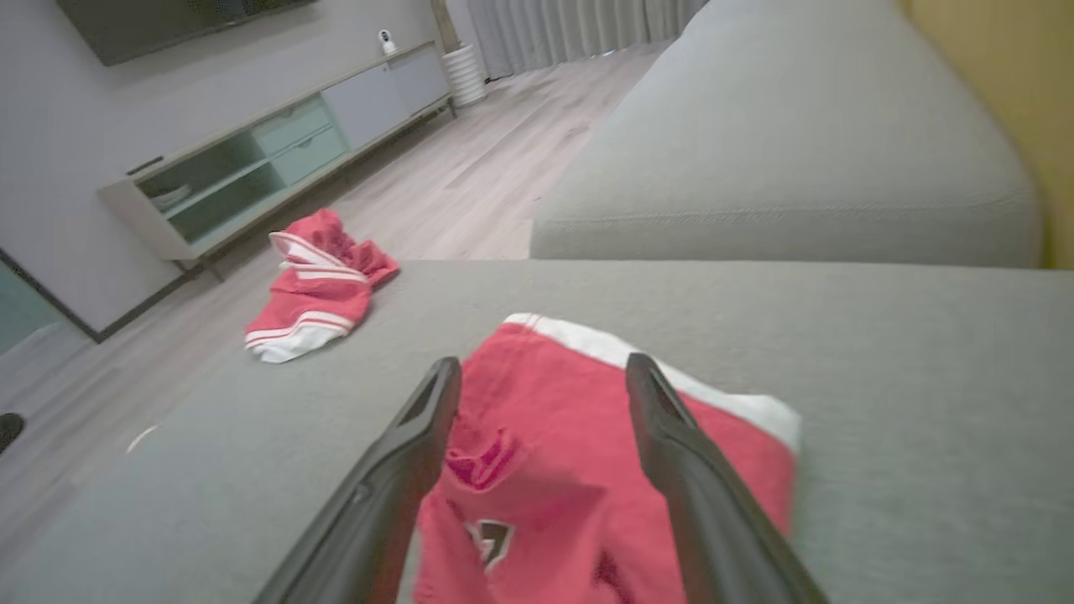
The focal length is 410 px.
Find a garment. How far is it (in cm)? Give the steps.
Location: (333, 267)
Endpoints: (255, 353), (348, 235)
Apparent size = sqrt((348 - 255)^2 + (353 - 235)^2) = 150 px
True size ≈ 16.8 cm
Depth = focal length * true size / apparent size = 410 * 16.8 / 150 = 45.9 cm
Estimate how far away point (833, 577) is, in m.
0.153
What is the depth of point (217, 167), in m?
1.837
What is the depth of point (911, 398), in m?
0.195
